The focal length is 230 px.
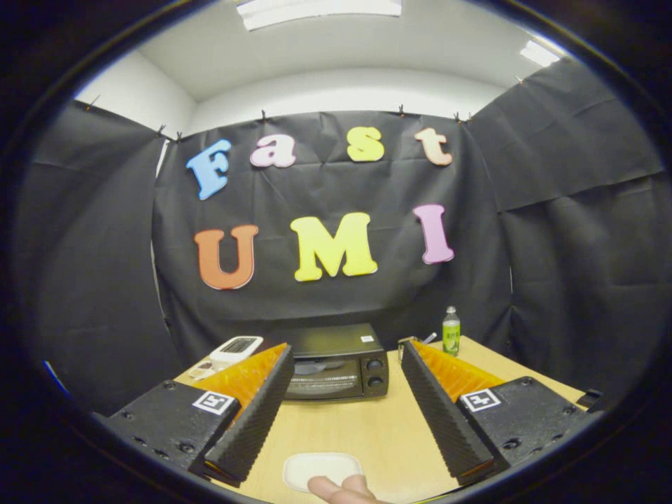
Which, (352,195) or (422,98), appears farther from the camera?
(422,98)

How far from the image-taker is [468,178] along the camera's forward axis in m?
1.046

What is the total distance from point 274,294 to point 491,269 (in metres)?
1.023

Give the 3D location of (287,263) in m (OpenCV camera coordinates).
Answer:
(-0.208, 0.055, 0.965)

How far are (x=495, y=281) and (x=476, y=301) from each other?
159 millimetres

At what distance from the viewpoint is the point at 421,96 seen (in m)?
1.239

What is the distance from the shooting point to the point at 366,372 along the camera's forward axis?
1.510 feet

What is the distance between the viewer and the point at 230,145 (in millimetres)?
1109

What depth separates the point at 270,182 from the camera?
1055 mm

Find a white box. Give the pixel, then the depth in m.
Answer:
(235, 348), 0.591 m

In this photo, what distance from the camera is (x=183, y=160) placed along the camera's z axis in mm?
1082

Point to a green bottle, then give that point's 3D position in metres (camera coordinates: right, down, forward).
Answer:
(451, 331), at (0.367, 0.290, 0.627)

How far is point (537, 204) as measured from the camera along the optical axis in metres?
0.731

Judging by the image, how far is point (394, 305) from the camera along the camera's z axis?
0.910 metres

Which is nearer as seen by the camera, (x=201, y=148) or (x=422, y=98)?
(x=201, y=148)

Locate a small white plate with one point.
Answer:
[321,467]

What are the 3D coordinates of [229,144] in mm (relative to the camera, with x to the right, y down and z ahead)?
(-638, -732, 1109)

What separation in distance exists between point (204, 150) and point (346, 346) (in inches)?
55.41

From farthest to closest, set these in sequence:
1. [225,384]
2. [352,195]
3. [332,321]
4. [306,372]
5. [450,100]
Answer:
1. [450,100]
2. [352,195]
3. [332,321]
4. [306,372]
5. [225,384]

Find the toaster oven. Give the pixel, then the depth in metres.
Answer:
[335,360], 0.464 metres

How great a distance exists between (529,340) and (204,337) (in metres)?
1.578

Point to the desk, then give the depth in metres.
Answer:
(378, 428), 0.353 metres
